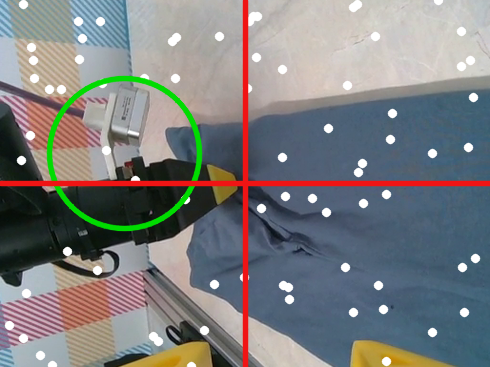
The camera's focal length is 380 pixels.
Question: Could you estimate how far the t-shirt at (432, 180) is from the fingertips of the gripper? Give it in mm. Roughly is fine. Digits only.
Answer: 173

